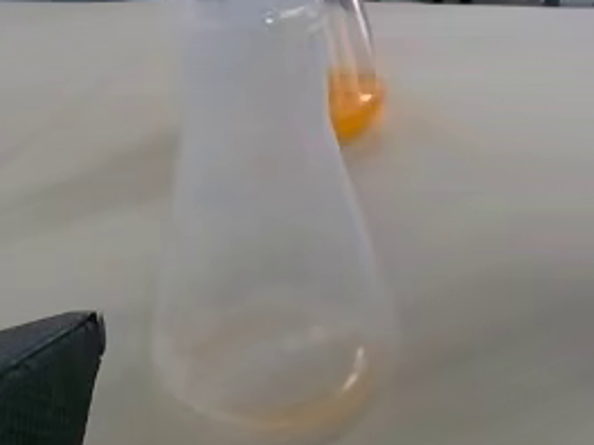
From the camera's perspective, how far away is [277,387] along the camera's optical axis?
0.922 ft

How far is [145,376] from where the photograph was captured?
0.972 feet

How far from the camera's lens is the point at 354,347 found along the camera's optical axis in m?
0.298

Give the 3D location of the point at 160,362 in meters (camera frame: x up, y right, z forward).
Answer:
(-0.047, -0.046, 0.298)

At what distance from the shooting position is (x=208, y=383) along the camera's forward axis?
28.4cm

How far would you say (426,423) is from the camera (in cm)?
26.7

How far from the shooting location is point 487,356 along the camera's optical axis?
0.295 metres

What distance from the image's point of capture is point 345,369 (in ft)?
0.953

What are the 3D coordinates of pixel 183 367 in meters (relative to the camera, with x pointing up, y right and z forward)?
(-0.048, -0.037, 0.290)

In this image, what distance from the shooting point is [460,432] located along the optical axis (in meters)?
0.263

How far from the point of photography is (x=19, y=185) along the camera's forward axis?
1.498ft

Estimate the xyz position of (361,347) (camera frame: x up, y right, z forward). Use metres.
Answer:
(-0.043, 0.022, 0.300)
